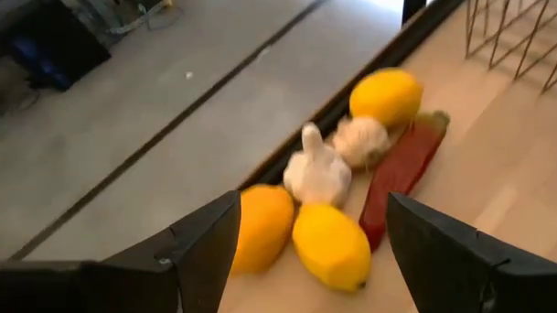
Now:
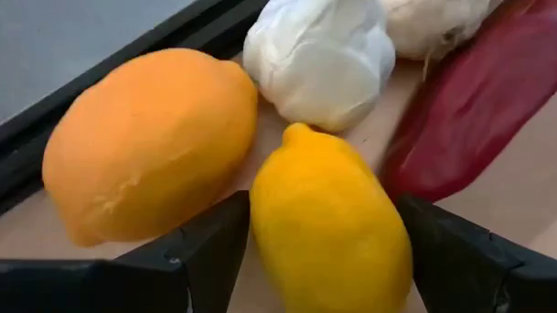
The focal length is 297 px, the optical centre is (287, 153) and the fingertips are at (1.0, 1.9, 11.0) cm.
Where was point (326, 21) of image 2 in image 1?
[311, 164]
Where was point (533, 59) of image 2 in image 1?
[413, 158]
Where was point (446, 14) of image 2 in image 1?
[365, 147]
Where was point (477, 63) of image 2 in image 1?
[388, 164]
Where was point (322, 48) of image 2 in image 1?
[312, 174]
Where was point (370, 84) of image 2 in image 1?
[336, 184]
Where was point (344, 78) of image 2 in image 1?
[324, 184]
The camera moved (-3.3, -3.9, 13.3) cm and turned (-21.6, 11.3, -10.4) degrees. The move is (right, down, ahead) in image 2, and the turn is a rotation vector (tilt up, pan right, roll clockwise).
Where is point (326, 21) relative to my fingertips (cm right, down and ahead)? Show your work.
In image 1: (311, 164)
Lens distortion: small
Without the rotation = (311, 164) rotated by (21.6, -11.3, 10.4) degrees = (260, 47)
Shift in x = 260 - 326 = -66 px
Pixels from centre = 260 - 287 = -27 px
Depth = (focal length * move right - pixels from centre * move ahead) / shift = (297 * (-3.3) - (-27) * 13.3) / (-66) = (-980.1 - (-359.1)) / (-66) = -621 / (-66) = 9.4 cm
Right of the camera = (x - centre x) * depth / focal length = (326 - 287) * 9.4 / 297 = 1.2 cm
Down from the camera = (y - centre y) * depth / focal length = (21 - 153) * 9.4 / 297 = -4.2 cm
Offset = (right, down, depth) - fingertips = (1.2, -4.2, 9.4) - (1.0, 1.9, 11.0) = (0.2, -6.1, -1.6) cm
Is that point where the fingertips would close? no
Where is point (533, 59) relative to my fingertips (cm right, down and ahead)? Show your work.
In image 1: (413, 158)
Lens distortion: small
Without the rotation = (413, 158) rotated by (21.6, -11.3, 10.4) degrees = (360, 63)
Shift in x = 360 - 533 = -173 px
Pixels from centre = 360 - 287 = 73 px
Depth = (focal length * move right - pixels from centre * move ahead) / shift = (297 * (-3.3) - 73 * 13.3) / (-173) = (-980.1 - 970.9) / (-173) = -1951 / (-173) = 11.3 cm
Right of the camera = (x - centre x) * depth / focal length = (533 - 287) * 11.3 / 297 = 9.4 cm
Down from the camera = (y - centre y) * depth / focal length = (59 - 153) * 11.3 / 297 = -3.6 cm
Offset = (right, down, depth) - fingertips = (9.4, -3.6, 11.3) - (1.0, 1.9, 11.0) = (8.4, -5.5, 0.3) cm
Is that point where the fingertips would close? no
